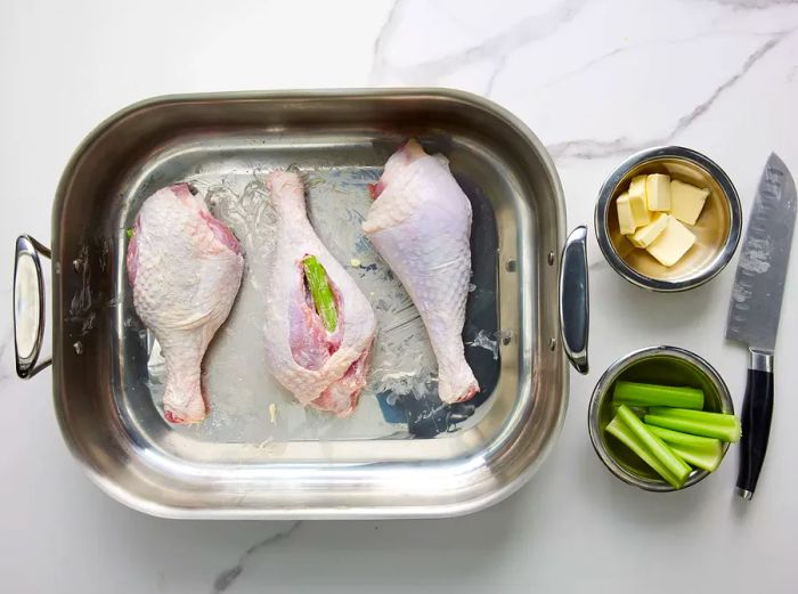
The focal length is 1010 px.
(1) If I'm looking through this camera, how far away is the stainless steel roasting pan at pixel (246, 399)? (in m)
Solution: 0.893 meters
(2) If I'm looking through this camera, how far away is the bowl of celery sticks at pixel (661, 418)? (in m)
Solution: 0.834 meters
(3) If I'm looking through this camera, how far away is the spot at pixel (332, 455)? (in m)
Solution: 0.888 meters
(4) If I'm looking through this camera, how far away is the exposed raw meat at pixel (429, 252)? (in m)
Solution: 0.847 meters
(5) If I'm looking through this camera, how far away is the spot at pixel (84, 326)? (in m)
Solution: 0.871 meters
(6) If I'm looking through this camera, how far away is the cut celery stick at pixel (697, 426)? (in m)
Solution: 0.823 meters
